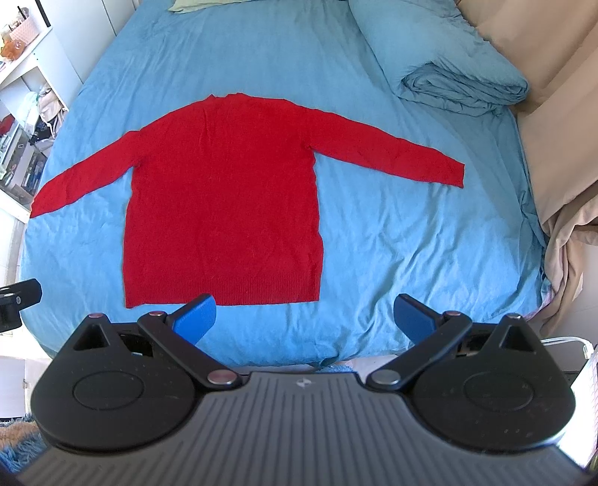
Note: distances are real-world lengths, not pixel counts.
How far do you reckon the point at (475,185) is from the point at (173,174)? The distance of the point at (475,185) from the point at (173,174) is about 0.800 meters.
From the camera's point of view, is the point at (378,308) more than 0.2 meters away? Yes.
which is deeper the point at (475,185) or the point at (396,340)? For the point at (475,185) versus the point at (396,340), the deeper object is the point at (475,185).
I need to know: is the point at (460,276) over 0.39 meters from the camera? Yes.
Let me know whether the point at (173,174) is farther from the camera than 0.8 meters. No.
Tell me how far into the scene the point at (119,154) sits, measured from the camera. The point at (119,154) appears at a camera distance of 0.623 meters.
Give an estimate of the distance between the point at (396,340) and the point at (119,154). The vector from the point at (396,340) to the point at (119,154) has a length of 0.832 meters.
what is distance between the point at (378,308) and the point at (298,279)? The real-world distance between the point at (378,308) and the point at (298,279) is approximately 0.173 meters.
